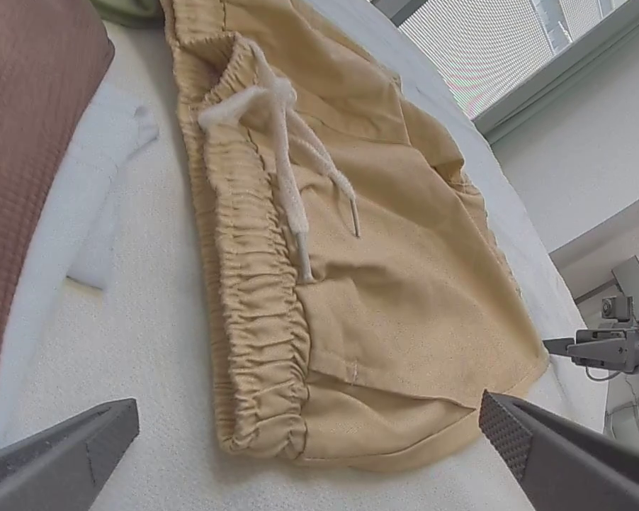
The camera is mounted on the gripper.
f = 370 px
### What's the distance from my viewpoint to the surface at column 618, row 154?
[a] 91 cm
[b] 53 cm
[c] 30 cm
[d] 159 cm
[d] 159 cm

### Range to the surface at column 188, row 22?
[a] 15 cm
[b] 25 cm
[a] 15 cm

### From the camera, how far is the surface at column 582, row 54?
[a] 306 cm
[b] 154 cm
[b] 154 cm

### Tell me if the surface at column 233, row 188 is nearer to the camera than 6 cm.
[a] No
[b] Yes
[a] No

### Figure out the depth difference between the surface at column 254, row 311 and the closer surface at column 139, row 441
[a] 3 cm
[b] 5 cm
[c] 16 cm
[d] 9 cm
[a] 3 cm

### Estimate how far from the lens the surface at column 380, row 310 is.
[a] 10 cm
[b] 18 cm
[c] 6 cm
[b] 18 cm

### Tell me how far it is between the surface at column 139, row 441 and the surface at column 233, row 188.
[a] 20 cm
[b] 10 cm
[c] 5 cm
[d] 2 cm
[b] 10 cm

